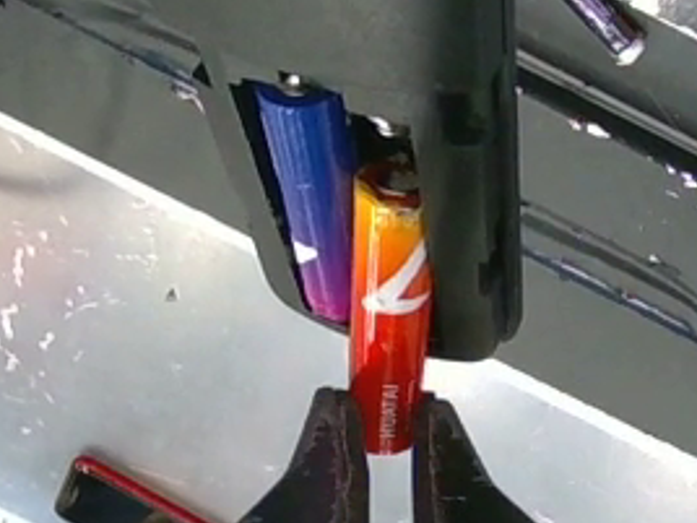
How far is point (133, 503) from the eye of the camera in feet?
1.947

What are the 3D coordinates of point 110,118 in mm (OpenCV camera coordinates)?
(-92, -56, 406)

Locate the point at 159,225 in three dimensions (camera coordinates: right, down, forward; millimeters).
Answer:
(-79, -15, 439)

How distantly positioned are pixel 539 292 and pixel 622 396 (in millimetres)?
60

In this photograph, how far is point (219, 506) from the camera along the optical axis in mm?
575

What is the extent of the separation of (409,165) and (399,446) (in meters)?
0.043

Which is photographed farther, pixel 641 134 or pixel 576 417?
pixel 576 417

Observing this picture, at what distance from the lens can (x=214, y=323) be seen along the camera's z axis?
470 mm

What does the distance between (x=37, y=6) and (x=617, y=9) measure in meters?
0.210

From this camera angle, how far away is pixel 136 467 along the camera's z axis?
0.578 metres

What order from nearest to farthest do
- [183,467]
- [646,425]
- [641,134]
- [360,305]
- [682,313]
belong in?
[360,305] < [641,134] < [682,313] < [646,425] < [183,467]

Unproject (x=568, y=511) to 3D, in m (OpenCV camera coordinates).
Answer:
(0.102, 0.116, 0.466)

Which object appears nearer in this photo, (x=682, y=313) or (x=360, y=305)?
(x=360, y=305)

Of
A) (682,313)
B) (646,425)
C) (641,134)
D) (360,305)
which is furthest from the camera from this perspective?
(646,425)

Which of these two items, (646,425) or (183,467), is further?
(183,467)

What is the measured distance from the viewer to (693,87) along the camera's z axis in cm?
32.3

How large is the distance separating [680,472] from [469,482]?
0.349 meters

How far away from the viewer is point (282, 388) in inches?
19.02

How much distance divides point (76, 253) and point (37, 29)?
117 millimetres

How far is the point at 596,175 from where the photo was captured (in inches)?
13.63

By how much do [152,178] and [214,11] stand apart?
32.4cm

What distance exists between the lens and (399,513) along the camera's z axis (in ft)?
1.691

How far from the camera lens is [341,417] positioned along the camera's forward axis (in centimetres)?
13.1
